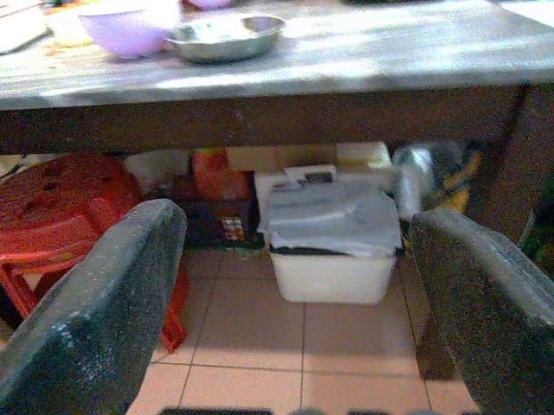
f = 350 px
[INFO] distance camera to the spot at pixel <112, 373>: 6.3 cm
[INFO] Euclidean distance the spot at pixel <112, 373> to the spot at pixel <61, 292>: 1.7 cm
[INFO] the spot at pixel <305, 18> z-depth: 60.9 cm
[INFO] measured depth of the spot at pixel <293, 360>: 87.2 cm
